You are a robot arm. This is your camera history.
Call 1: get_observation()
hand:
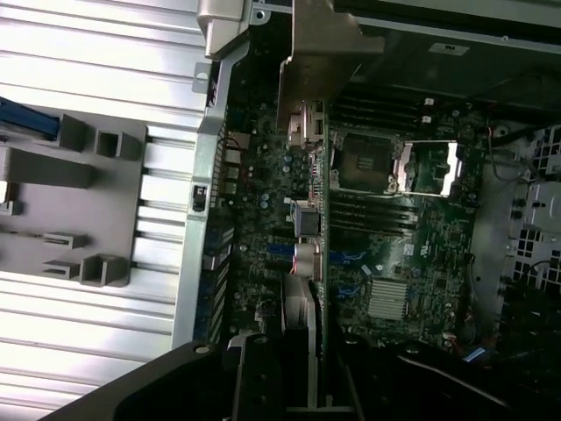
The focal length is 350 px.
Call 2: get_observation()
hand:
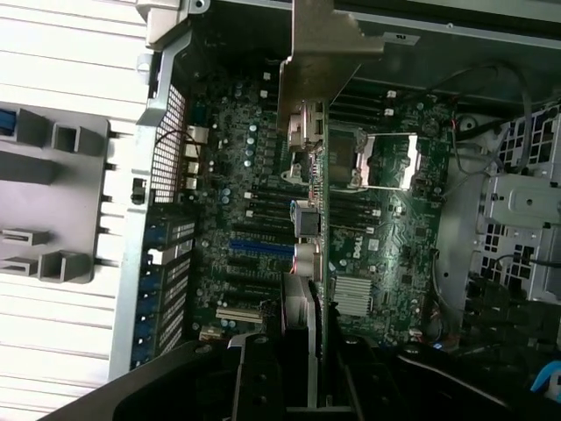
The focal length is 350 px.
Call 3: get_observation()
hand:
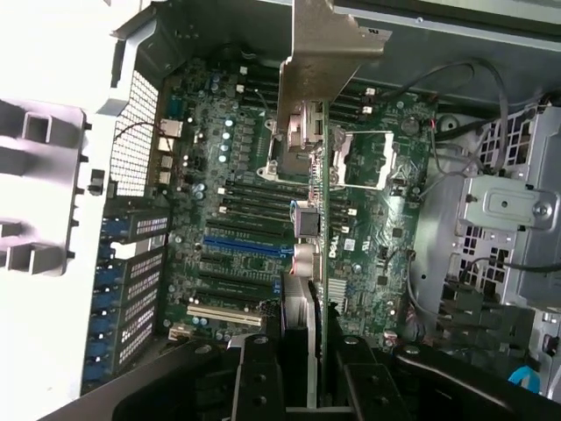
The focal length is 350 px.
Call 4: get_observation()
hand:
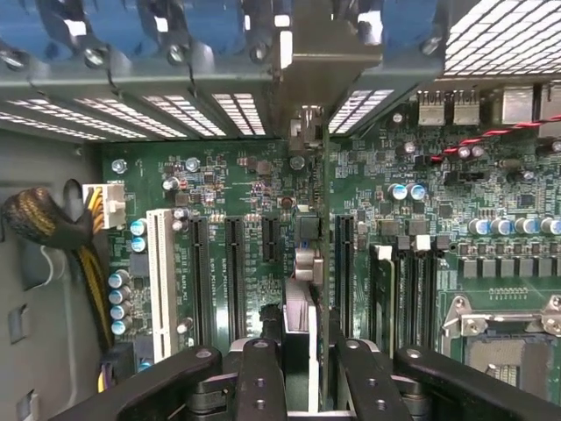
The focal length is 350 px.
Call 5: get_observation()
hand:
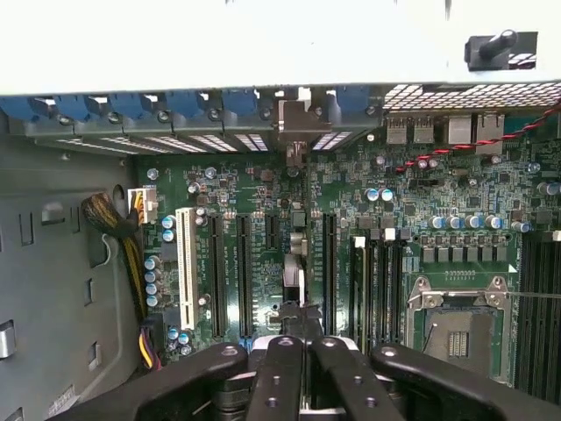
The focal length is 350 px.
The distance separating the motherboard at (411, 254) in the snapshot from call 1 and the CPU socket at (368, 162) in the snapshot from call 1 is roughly 12.2 centimeters.
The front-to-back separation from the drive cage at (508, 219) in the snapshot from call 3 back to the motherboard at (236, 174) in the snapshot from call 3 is 7.5 centimeters.
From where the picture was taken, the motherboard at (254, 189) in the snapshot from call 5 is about 24.6 centimeters away.
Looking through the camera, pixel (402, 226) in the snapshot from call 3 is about 40.2 centimeters away.
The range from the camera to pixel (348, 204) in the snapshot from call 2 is 40.6 centimeters.
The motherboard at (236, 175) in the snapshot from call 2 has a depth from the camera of 40.5 centimeters.
